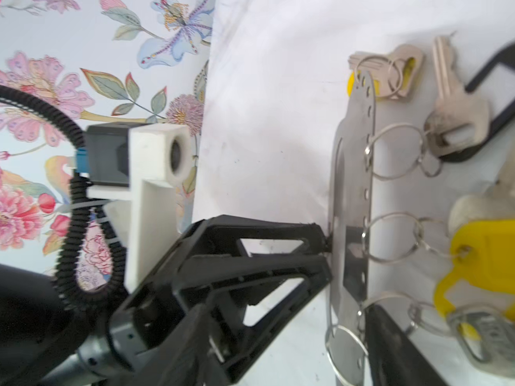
(1) If the image is split into two equal columns numbered 0 and 1 from the right, which holds the keys at [450, 107], column 1 or column 0?
Solution: column 0
(2) Starting a slow upward pan at the bottom of the picture, which would a viewer see before the other: the long key at [494, 337] or the keys at [450, 107]?
Solution: the long key
(3) Would an arrow drawn from the gripper pointing toward the long key at [494, 337] aim to the left or right?
Solution: right
(4) Between saying the black tag at [506, 82] is on the photo's right and saying it is on the photo's left, which is accurate, the first or the second?
Solution: the first
